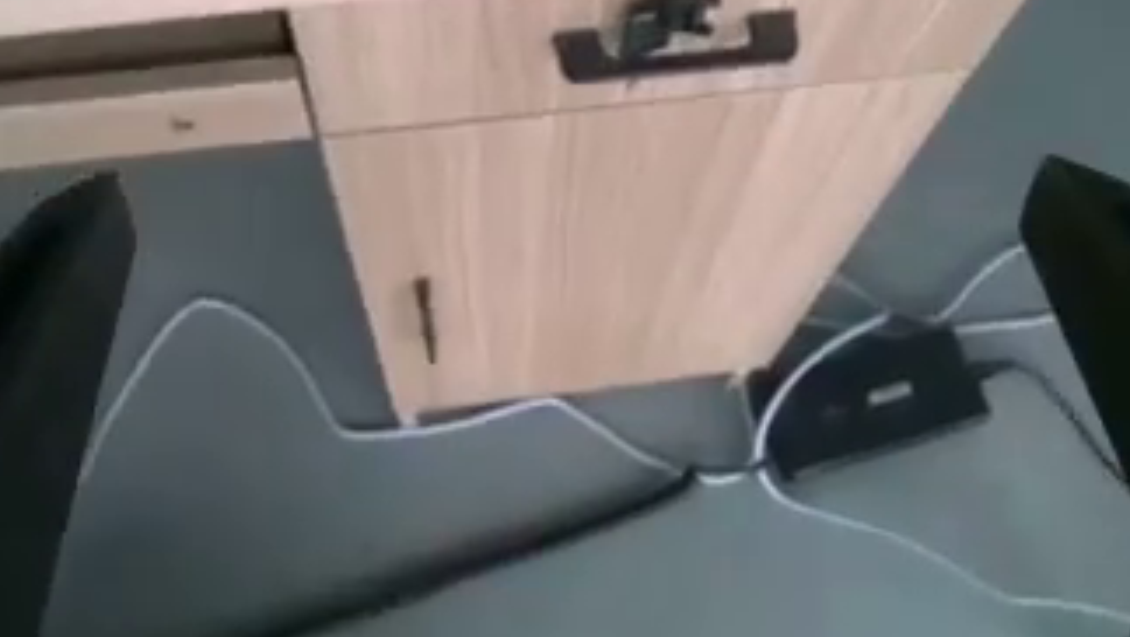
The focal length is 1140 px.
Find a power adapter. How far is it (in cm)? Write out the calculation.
Position in the image: (893, 393)
Opposite edges: (774, 425), (969, 369)
Size in the image = √((969 - 774)² + (425 - 369)²) = 203 px
Real size ≈ 20.2 cm
Distance = focal length · real size / size in the image = 1140 · 20.2 / 203 = 113.4 cm
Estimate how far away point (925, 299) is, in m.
1.137
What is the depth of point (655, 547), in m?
1.053
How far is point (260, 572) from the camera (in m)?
1.026
